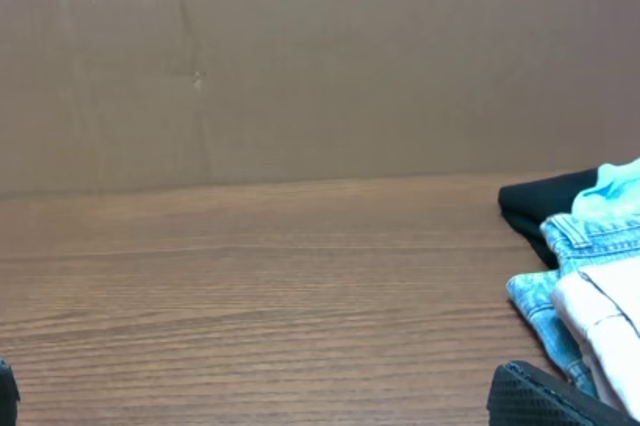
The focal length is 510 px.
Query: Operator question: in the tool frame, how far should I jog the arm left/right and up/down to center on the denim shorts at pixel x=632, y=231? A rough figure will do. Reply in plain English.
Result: Go 11 in to the right and 4 in down.
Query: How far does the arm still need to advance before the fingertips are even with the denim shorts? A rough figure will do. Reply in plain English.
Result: Approximately 10 in.
